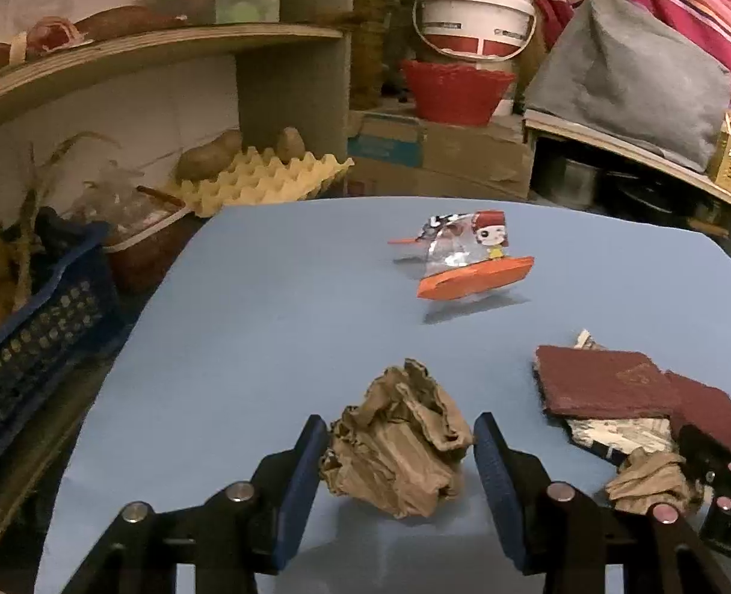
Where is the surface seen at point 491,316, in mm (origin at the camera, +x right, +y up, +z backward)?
(88, -13, -251)

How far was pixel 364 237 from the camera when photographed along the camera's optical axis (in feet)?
1.096

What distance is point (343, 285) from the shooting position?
28.0 centimetres

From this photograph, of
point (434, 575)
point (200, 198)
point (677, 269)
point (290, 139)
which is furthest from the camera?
point (290, 139)

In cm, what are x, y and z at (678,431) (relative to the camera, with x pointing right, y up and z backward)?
(16.9, -7.1, -13.7)

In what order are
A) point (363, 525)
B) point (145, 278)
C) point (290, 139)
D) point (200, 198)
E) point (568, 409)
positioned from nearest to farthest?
point (363, 525)
point (568, 409)
point (145, 278)
point (200, 198)
point (290, 139)

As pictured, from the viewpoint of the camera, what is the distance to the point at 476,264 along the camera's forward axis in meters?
0.236

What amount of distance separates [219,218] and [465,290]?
0.285m

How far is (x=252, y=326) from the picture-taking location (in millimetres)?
246

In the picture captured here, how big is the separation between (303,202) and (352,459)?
331 mm

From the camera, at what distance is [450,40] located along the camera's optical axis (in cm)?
72.5

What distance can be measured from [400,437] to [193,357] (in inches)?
6.43

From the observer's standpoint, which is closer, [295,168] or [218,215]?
[218,215]

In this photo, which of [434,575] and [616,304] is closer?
[434,575]

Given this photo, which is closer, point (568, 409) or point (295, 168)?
point (568, 409)

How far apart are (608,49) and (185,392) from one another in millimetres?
953

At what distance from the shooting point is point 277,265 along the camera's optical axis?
0.996ft

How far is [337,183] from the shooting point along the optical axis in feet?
2.281

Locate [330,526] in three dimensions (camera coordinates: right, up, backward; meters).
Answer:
(-0.018, -0.101, -0.141)

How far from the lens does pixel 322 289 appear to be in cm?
27.6

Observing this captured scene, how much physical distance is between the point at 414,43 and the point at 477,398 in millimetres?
937

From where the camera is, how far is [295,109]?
2.229ft

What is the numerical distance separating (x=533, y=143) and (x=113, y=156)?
780 mm
